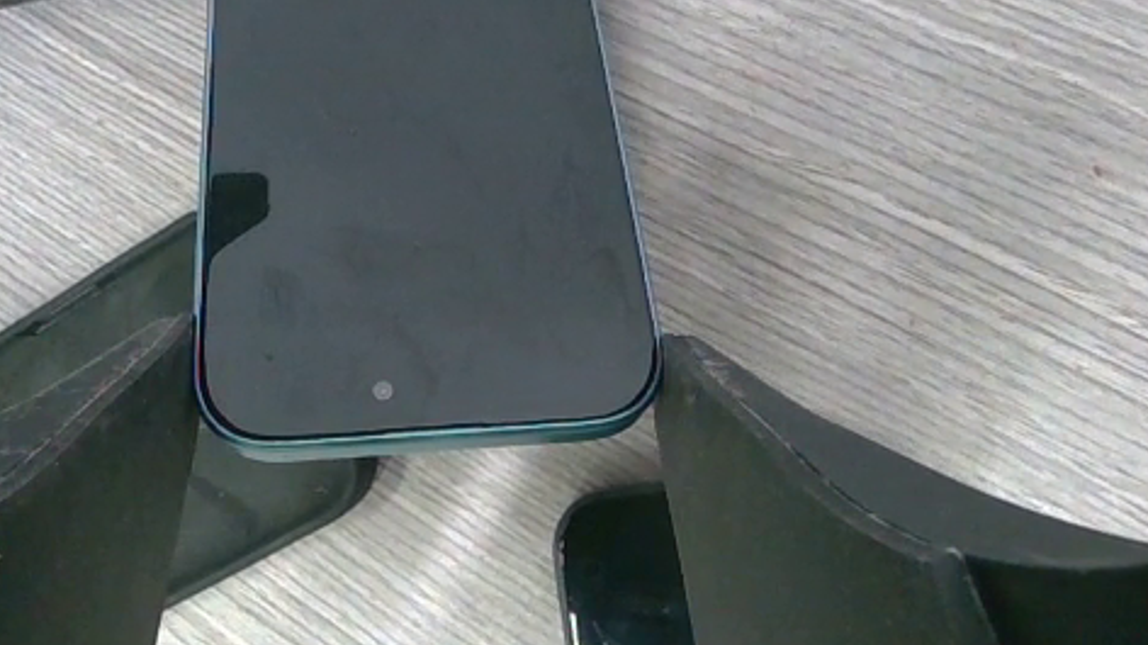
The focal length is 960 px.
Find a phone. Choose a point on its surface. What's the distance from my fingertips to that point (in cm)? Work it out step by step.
Where the fingertips would meet: pixel (425, 357), depth ~ 14.9 cm
Phone: pixel (419, 98), depth ~ 16.0 cm
Ahead = object depth - fingertip depth = 16.0 - 14.9 = 1.1 cm
Right of the fingertips ~ -0.1 cm
Down from the fingertips ~ -4.2 cm
Total distance = sqrt(ahead**2 + right**2 + down**2) = sqrt(1.1**2 + (-0.1)**2 + (-4.2)**2) = 4.3 cm
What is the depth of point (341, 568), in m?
0.211
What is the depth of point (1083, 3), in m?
0.177
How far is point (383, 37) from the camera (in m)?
0.166
